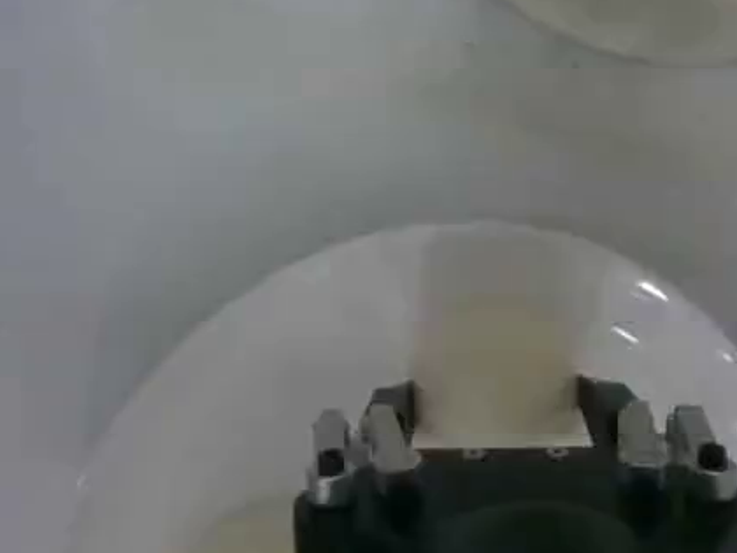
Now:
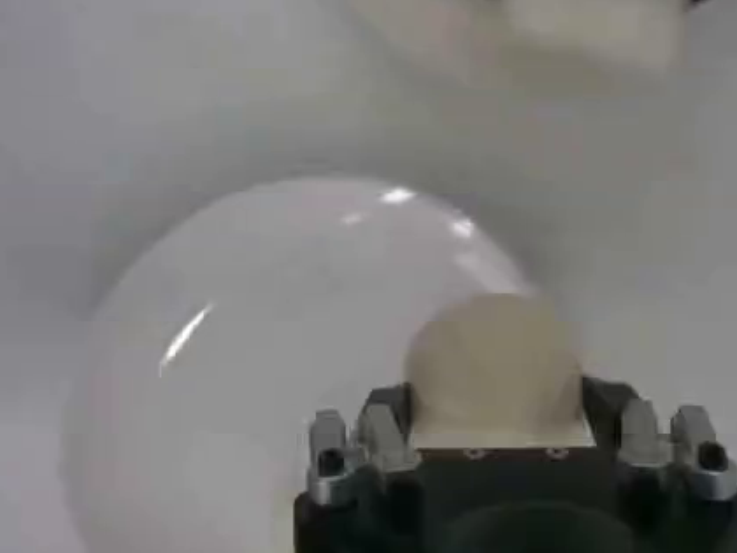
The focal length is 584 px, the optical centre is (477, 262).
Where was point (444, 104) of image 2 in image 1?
[627, 93]
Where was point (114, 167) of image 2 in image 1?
[145, 228]
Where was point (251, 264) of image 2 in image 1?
[358, 366]
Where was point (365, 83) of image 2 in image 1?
[511, 69]
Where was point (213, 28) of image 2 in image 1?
[281, 3]
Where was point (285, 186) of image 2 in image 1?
[404, 241]
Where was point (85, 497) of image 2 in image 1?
out of view
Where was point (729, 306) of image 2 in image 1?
out of view
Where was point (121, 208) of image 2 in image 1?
[159, 290]
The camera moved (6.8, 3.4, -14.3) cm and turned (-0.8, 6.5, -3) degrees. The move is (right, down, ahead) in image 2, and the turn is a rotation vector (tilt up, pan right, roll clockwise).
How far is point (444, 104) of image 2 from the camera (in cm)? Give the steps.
In image 1: (627, 93)
Lens distortion: small
Without the rotation = (627, 93) rotated by (0.8, -6.5, 3) degrees = (567, 94)
Parallax in x = 567 - 444 = 123 px
Pixels from centre = 567 - 477 = 90 px
Depth = (focal length * move right - pixels from centre * move ahead) / parallax = (584 * 6.8 - 90 * (-14.3)) / 123 = (3971.2 - (-1287)) / 123 = 5258.2 / 123 = 42.7 cm
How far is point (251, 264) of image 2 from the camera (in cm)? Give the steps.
In image 1: (358, 366)
Lens distortion: small
Without the rotation = (358, 366) rotated by (0.8, -6.5, 3) degrees = (282, 352)
Parallax in y = 352 - 264 = 88 px
Pixels from centre = 352 - 262 = 90 px
Depth = (focal length * move down - pixels from centre * move ahead) / parallax = (584 * 3.4 - 90 * (-14.3)) / 88 = (1985.6 - (-1287)) / 88 = 3272.6 / 88 = 37.2 cm
